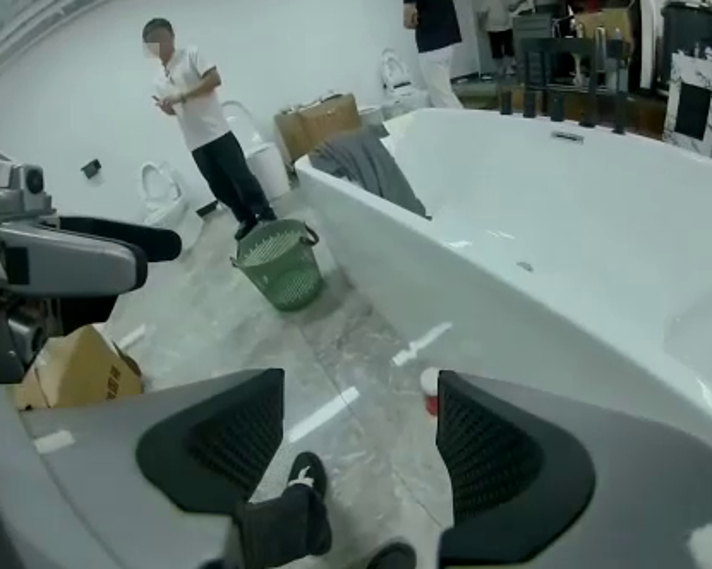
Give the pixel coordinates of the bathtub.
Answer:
(620, 266)

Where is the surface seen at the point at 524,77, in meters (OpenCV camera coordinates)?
(1.803, -2.144, 1.925)

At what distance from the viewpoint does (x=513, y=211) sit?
84.8 centimetres

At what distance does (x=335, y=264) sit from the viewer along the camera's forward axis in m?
1.312

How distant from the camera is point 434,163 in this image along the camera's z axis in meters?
1.073

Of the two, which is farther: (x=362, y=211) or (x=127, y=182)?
(x=127, y=182)

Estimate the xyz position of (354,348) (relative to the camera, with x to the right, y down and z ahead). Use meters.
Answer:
(-0.007, 0.235, 0.944)

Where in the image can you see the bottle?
[429, 389]

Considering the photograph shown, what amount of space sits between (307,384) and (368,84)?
10.694ft

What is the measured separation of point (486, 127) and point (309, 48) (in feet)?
8.312

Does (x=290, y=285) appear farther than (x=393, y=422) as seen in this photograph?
Yes

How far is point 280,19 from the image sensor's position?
5.883 feet

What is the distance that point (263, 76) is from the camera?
2061 mm

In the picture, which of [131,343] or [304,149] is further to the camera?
[304,149]

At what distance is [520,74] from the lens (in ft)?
6.584

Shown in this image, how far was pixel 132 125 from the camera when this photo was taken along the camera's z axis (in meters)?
1.726

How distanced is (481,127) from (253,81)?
2.437 metres

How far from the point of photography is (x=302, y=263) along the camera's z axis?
1064 mm

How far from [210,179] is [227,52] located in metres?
1.569
